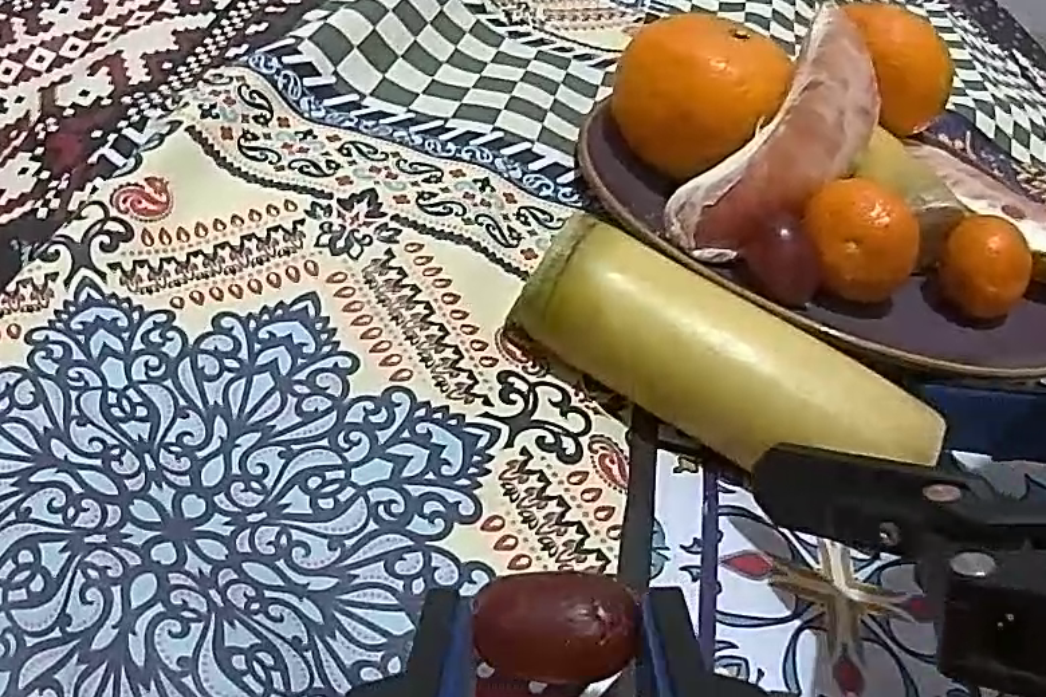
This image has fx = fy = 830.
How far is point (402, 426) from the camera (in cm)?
17.7
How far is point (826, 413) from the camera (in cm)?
17.8
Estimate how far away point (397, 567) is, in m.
0.156
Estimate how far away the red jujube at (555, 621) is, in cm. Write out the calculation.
Physical span ≈ 1.7 cm
Edges: (555, 573), (555, 686)
Apparent span = 686 - 573 = 113 px
Depth = focal length · physical span / apparent span = 830 · 1.7 / 113 = 12.5 cm
